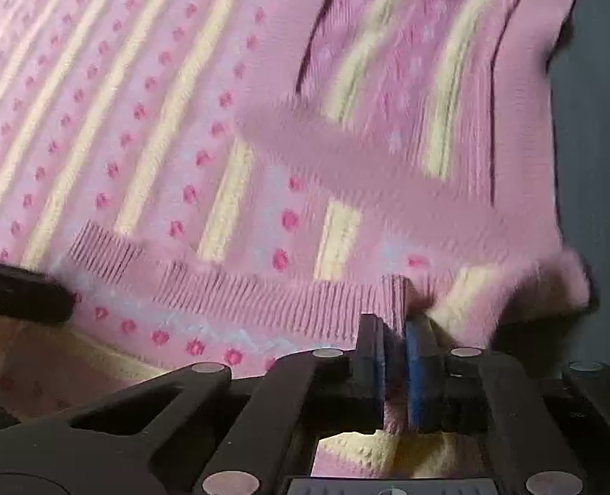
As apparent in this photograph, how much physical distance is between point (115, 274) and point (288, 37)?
14.0 centimetres

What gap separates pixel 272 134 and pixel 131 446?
189mm

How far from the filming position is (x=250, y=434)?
0.236ft

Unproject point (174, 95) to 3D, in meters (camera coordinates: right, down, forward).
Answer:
(-0.069, -0.076, 0.271)

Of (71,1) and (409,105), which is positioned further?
(71,1)

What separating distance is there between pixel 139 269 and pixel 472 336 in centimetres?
15.5

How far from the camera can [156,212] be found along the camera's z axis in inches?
9.85

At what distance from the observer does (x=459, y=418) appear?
0.299ft

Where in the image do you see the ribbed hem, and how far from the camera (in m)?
[246,295], 0.219 m

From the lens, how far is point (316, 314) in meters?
0.201

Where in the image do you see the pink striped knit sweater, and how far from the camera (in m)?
(187,37), 0.281 m

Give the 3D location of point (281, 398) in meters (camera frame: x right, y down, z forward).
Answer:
(-0.004, 0.023, 0.083)

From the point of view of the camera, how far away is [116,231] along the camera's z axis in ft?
0.836

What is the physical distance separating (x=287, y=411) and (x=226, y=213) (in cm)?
16.5

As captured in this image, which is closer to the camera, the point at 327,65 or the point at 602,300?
the point at 602,300

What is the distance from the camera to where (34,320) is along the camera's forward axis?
0.238m

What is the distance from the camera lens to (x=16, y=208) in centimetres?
28.5

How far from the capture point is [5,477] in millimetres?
58

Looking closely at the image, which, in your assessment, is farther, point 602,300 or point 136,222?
point 136,222
